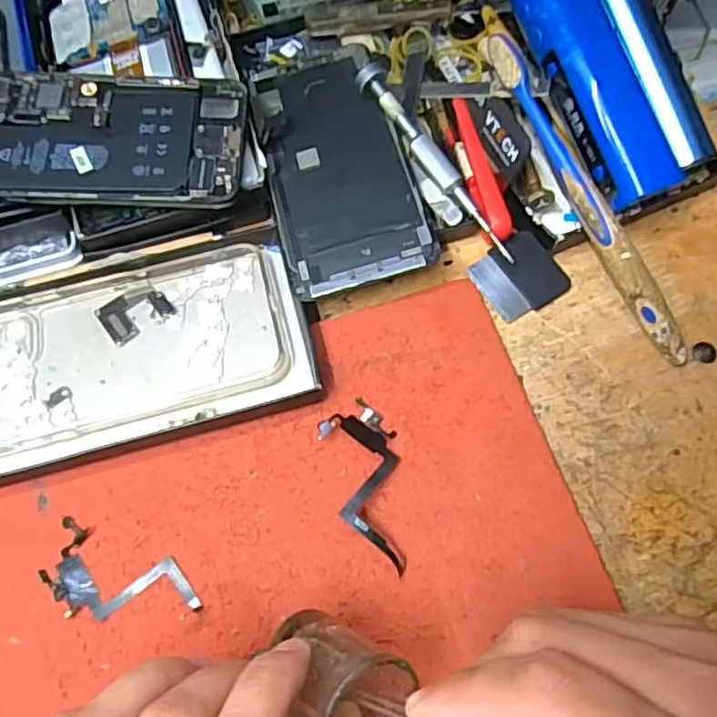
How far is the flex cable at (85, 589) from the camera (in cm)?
27.8
